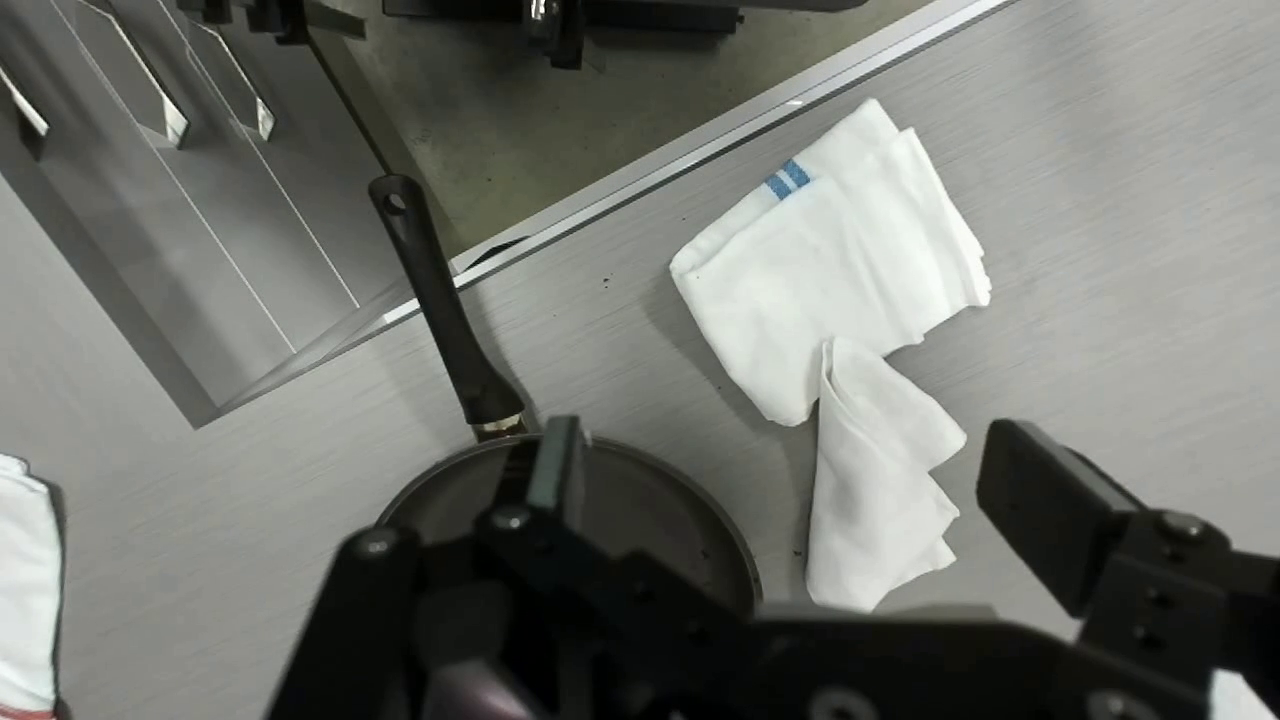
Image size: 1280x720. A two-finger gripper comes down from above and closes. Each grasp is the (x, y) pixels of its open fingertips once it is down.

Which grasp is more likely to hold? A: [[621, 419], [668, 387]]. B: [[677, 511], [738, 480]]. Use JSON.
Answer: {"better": "B", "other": "finger_hits_object"}

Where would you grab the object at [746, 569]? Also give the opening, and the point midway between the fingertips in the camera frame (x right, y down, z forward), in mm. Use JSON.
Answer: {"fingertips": [[683, 509], [731, 482]], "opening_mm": 43, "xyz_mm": [52, 104, 568]}

